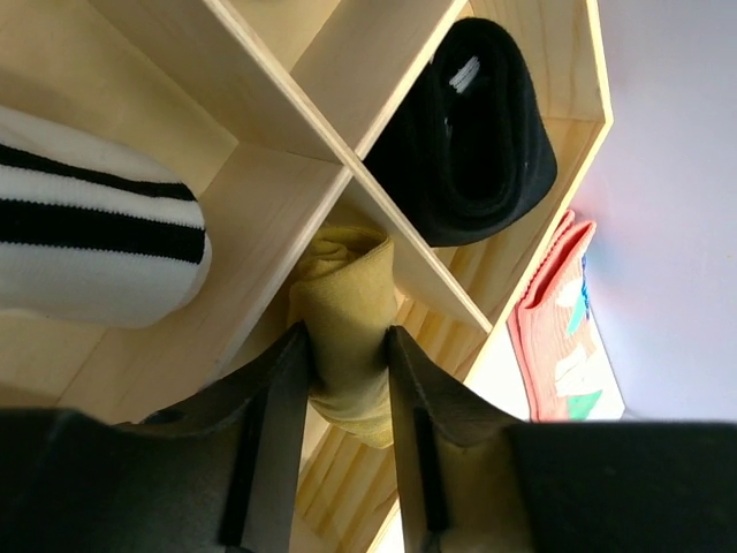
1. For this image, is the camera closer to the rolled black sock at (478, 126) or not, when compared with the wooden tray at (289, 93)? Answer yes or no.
No
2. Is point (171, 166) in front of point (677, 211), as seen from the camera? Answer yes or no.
Yes
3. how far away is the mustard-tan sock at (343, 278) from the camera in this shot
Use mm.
About 122 millimeters
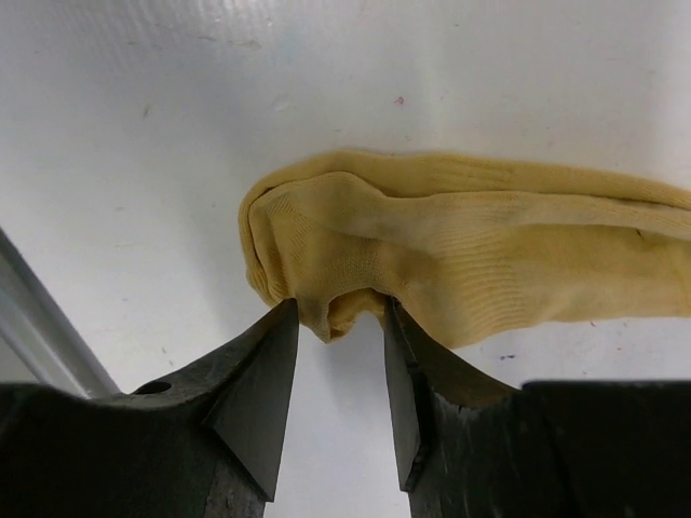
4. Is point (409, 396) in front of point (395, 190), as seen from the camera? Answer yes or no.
Yes
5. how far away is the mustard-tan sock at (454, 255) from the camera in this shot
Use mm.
About 141 millimeters
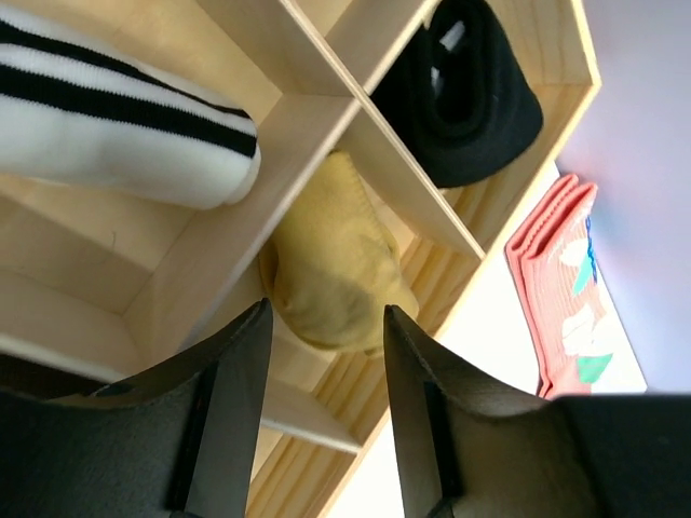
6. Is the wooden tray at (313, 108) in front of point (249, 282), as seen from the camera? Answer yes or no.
Yes
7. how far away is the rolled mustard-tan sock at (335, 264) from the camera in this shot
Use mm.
About 161 millimeters
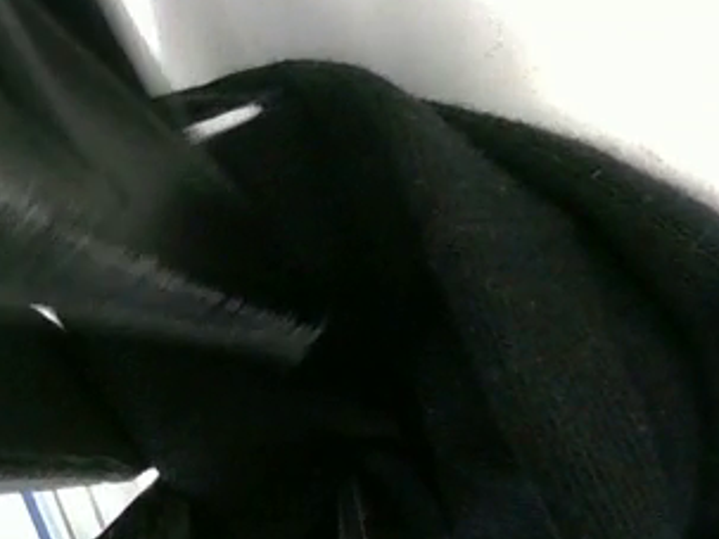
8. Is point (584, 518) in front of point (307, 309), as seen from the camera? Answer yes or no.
Yes
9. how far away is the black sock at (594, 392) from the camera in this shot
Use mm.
About 97 millimeters
